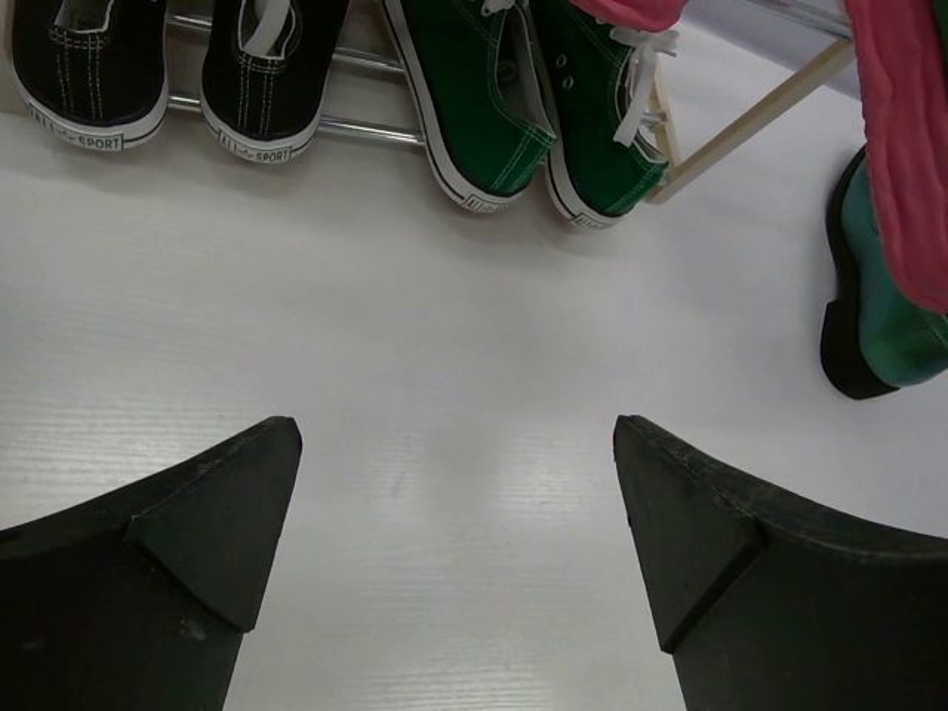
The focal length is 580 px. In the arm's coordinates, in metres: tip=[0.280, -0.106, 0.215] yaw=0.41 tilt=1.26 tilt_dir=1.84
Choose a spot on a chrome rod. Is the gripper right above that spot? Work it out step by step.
Chrome rod: pixel (182, 102)
Spot straight below the gripper: (325, 504)
Error right in the image: about -0.105 m
Error up in the image: about 0.225 m
Image right, in the arm's axes = (cos(yaw), sin(yaw)) = (cos(0.41), sin(0.41)) = (0.917, 0.399)
Image up, in the arm's axes = (-sin(yaw), cos(yaw)) = (-0.399, 0.917)
Move = error right * image right + error up * image up = -0.105 * (0.917, 0.399) + 0.225 * (-0.399, 0.917) = (-0.186, 0.164) m
New position = tip + move = (0.280, -0.106) + (-0.186, 0.164) = (0.094, 0.058) m
Distance to move = sqrt((-0.186)^2 + 0.164^2) = 0.248 m
Lined up (within 0.02 m)? 0.248 >= 0.02, so no
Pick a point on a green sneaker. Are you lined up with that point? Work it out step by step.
Green sneaker: pixel (489, 148)
Spot straight below the gripper: (325, 504)
Error right in the image: about 0.068 m
Error up in the image: about 0.204 m
Image right, in the arm's axes = (cos(yaw), sin(yaw)) = (cos(0.41), sin(0.41)) = (0.917, 0.399)
Image up, in the arm's axes = (-sin(yaw), cos(yaw)) = (-0.399, 0.917)
Move = error right * image right + error up * image up = 0.068 * (0.917, 0.399) + 0.204 * (-0.399, 0.917) = (-0.019, 0.214) m
New position = tip + move = (0.280, -0.106) + (-0.019, 0.214) = (0.261, 0.108) m
Distance to move = sqrt((-0.019)^2 + 0.214^2) = 0.215 m
Lined up (within 0.02 m)? 0.215 >= 0.02, so no
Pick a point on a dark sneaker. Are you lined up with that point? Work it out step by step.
Dark sneaker: pixel (271, 48)
Spot straight below the gripper: (325, 504)
Error right in the image: about -0.060 m
Error up in the image: about 0.210 m
Image right, in the arm's axes = (cos(yaw), sin(yaw)) = (cos(0.41), sin(0.41)) = (0.917, 0.399)
Image up, in the arm's axes = (-sin(yaw), cos(yaw)) = (-0.399, 0.917)
Move = error right * image right + error up * image up = -0.060 * (0.917, 0.399) + 0.210 * (-0.399, 0.917) = (-0.139, 0.169) m
New position = tip + move = (0.280, -0.106) + (-0.139, 0.169) = (0.141, 0.063) m
Distance to move = sqrt((-0.139)^2 + 0.169^2) = 0.219 m
Lined up (within 0.02 m)? 0.219 >= 0.02, so no
